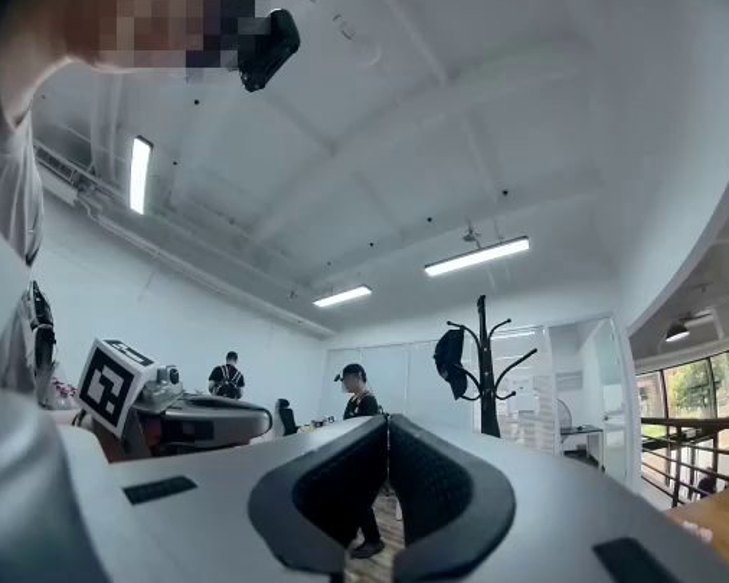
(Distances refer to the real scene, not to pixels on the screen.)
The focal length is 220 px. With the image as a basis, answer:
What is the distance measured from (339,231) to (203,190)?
7.422 ft

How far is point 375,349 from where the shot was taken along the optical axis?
4080mm

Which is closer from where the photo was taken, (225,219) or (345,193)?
(345,193)

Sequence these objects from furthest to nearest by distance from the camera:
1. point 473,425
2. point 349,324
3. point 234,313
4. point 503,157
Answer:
point 349,324 > point 234,313 > point 473,425 > point 503,157

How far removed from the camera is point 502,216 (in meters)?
2.489

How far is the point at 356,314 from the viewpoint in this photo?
4807 mm

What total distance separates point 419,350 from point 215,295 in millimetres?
3883

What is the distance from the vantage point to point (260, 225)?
3.551 metres

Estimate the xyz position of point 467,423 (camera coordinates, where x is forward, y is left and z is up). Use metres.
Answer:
(2.417, -1.373, -1.790)

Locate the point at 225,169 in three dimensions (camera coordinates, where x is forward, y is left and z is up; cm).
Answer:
(263.0, 193.5, 170.9)

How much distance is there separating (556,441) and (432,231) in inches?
127.27

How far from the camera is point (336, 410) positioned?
4028mm

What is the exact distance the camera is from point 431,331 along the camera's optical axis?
343.4cm

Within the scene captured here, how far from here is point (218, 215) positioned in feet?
10.917

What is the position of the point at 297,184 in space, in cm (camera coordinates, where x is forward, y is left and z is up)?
(282.9, 92.2, 145.1)

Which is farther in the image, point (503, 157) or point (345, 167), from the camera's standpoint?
point (345, 167)

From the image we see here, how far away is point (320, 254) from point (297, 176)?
154.7cm

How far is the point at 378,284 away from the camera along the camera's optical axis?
4296 millimetres

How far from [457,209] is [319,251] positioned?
2.423m

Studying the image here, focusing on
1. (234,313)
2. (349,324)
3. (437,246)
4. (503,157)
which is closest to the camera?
(503,157)

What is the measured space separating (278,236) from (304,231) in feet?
1.771

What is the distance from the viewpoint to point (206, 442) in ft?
0.472

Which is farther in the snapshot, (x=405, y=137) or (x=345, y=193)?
(x=345, y=193)
